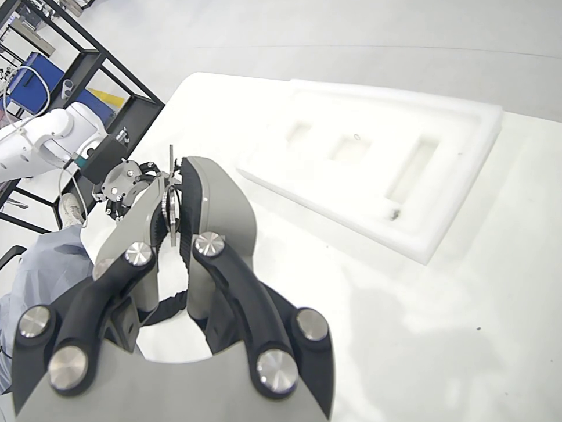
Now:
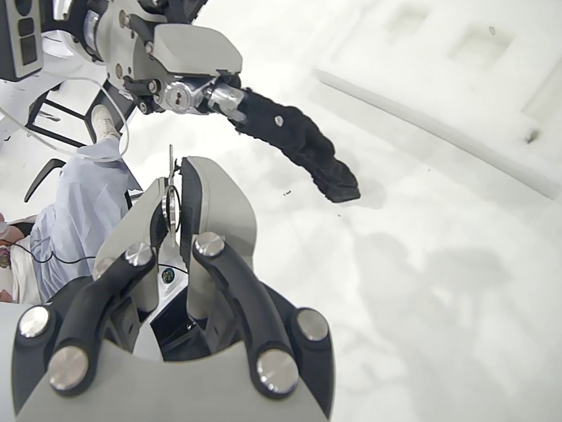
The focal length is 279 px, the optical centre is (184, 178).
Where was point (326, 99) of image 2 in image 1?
[250, 190]
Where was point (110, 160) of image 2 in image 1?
[71, 246]
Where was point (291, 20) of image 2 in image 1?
[223, 128]
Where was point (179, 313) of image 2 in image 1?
hidden
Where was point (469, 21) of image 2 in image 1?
[341, 130]
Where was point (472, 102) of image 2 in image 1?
[347, 191]
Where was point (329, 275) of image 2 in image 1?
hidden
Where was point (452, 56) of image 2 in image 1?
[331, 156]
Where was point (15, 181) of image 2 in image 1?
out of view
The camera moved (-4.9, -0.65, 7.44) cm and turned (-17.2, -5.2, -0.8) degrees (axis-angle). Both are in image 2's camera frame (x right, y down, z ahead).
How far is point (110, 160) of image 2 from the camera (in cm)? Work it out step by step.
Match in image 1: (71, 246)
Lens distortion: small
Without the rotation = (71, 246) rotated by (17.2, 5.2, 0.8) degrees = (102, 159)
Disparity in x = 102 − 110 = -8 px, too small to triangulate
Depth ≈ 78.6 cm
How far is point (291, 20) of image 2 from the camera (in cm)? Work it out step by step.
Match in image 1: (223, 128)
Lens distortion: too large to triangulate
Depth ≈ 50.0 cm
